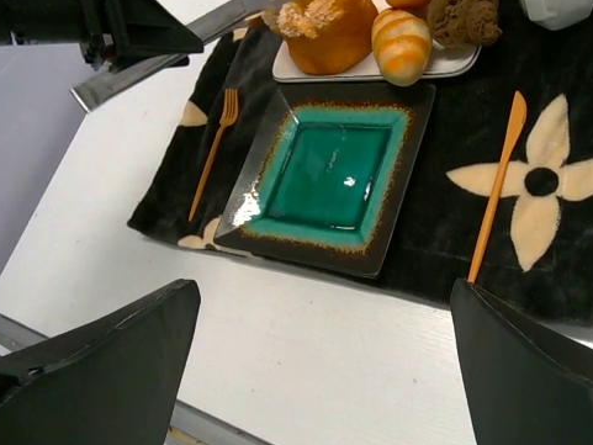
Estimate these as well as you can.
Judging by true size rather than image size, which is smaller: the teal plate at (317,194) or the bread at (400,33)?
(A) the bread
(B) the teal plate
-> A
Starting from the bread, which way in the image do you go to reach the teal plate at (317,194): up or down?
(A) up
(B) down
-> B
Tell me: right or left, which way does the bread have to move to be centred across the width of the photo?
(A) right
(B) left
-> B
